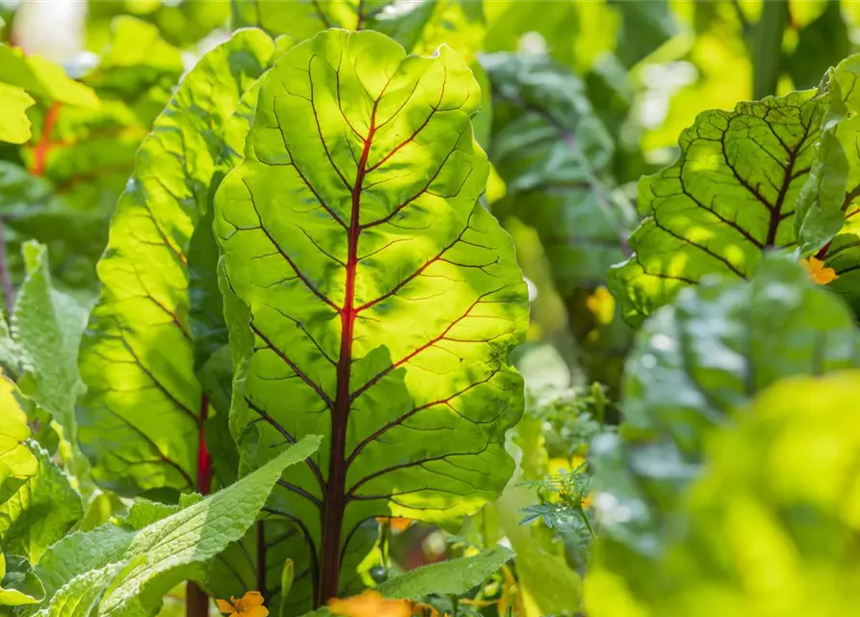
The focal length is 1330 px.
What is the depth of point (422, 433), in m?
0.61
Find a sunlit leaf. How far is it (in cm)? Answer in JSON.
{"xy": [155, 289], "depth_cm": 65.3}
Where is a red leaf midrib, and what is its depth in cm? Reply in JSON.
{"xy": [341, 399], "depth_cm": 60.5}
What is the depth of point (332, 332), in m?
0.59
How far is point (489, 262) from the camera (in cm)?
57.5
